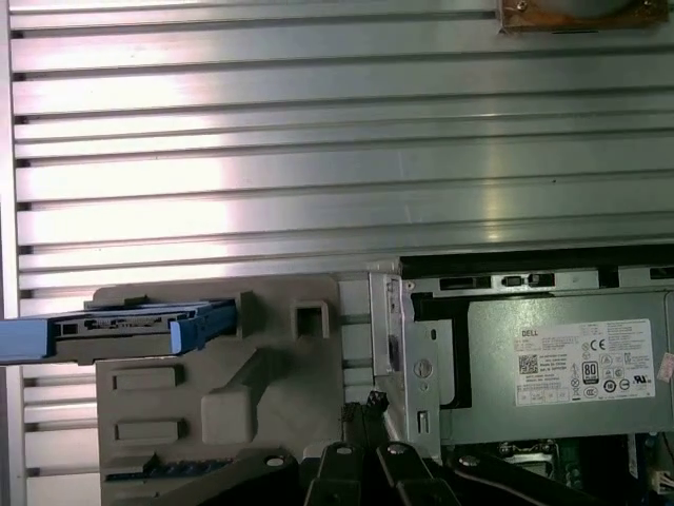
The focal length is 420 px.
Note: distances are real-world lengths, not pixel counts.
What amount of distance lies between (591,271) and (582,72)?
270mm

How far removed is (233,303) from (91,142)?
0.204 m

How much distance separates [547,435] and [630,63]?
0.363 metres

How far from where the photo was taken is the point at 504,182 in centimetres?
38.5

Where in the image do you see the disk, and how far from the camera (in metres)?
[127,330], 0.222 metres

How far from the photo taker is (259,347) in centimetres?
36.9

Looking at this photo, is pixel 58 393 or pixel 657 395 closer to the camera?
pixel 657 395

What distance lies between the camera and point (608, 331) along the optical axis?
0.733 feet

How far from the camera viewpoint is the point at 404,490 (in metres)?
0.092

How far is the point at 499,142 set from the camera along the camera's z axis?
1.263ft

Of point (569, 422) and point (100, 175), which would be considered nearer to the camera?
point (569, 422)

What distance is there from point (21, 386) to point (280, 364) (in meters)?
0.234

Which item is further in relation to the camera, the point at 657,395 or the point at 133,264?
the point at 133,264

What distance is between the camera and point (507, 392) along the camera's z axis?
0.222 metres

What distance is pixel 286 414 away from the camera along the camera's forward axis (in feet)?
1.206

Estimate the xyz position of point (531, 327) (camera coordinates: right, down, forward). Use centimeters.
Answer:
(10.4, 3.7, 22.2)

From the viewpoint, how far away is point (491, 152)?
38.4 cm

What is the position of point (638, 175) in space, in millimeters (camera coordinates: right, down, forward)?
(284, -77, 388)
